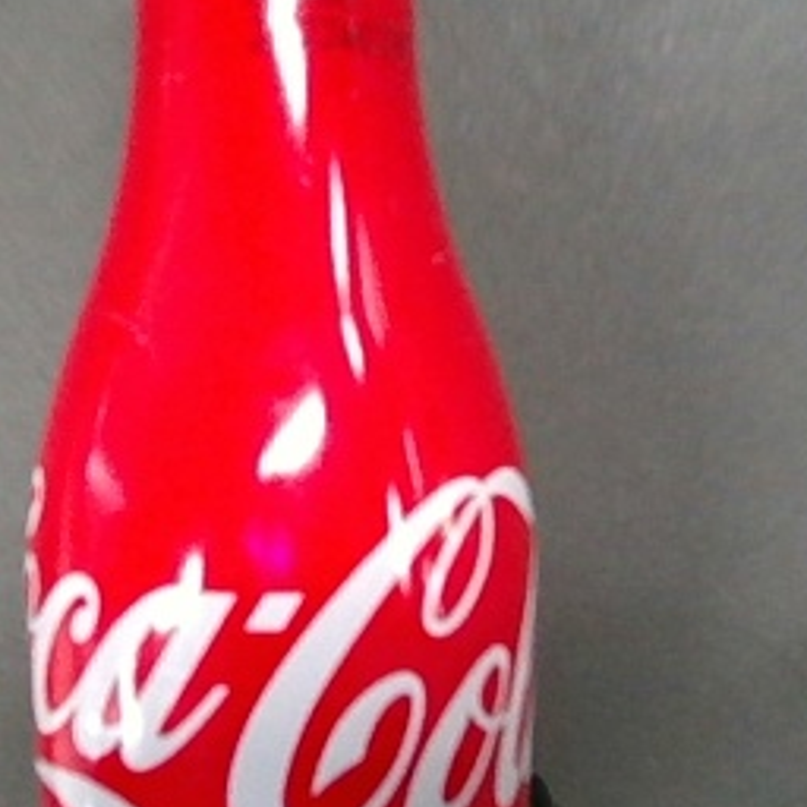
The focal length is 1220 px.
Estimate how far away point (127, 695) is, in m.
0.102
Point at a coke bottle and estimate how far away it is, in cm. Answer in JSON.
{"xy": [288, 575], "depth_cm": 9.9}
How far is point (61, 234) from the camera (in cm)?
16.5
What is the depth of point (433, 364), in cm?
10.6
